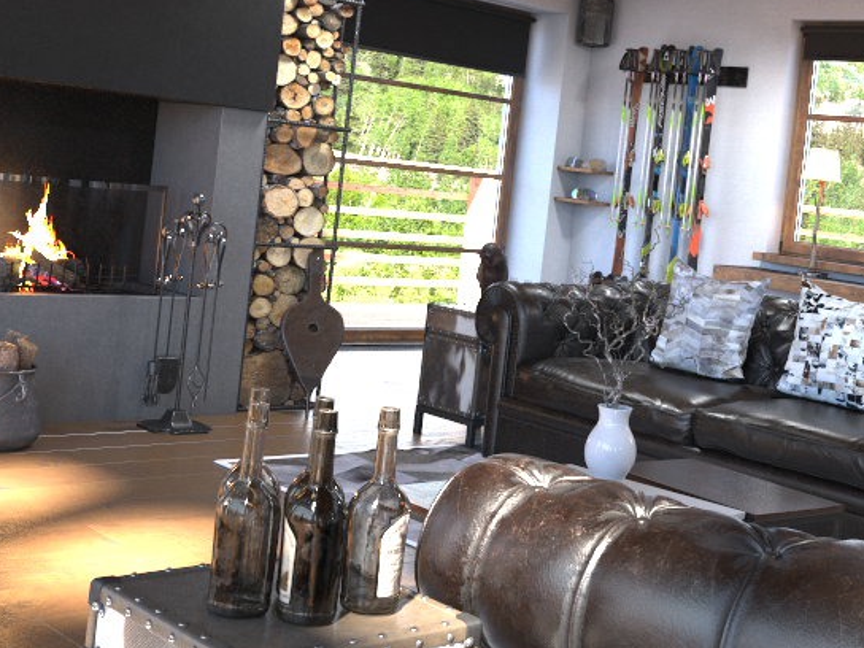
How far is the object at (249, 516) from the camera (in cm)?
191.9
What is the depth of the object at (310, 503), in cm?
192.1
